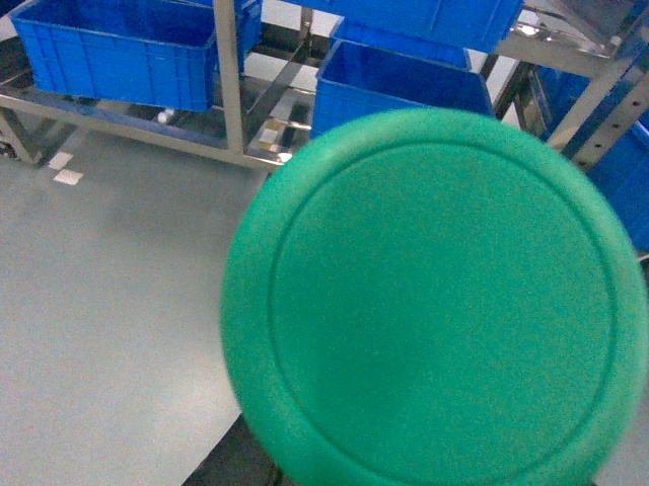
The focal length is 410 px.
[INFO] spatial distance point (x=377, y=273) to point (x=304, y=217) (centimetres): 1.7
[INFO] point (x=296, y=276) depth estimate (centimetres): 7.3
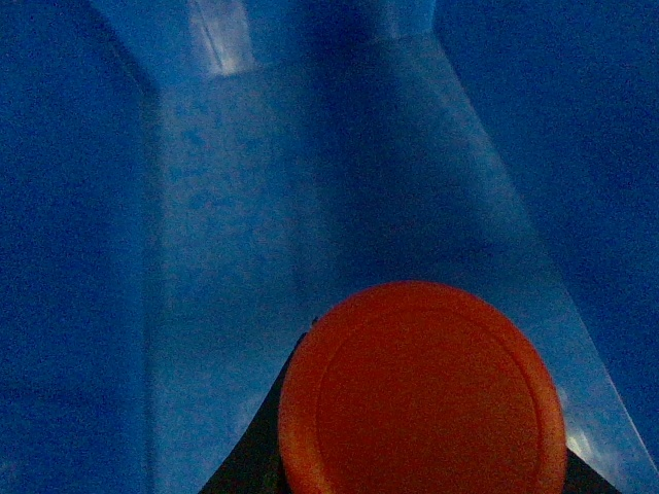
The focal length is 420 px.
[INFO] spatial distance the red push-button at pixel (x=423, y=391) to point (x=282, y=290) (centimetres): 26.7
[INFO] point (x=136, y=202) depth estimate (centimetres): 35.2
